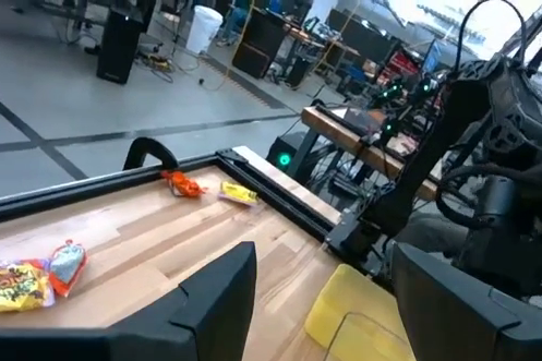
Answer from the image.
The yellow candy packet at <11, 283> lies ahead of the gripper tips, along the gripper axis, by 21 centimetres.
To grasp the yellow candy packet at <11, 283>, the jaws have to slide left.
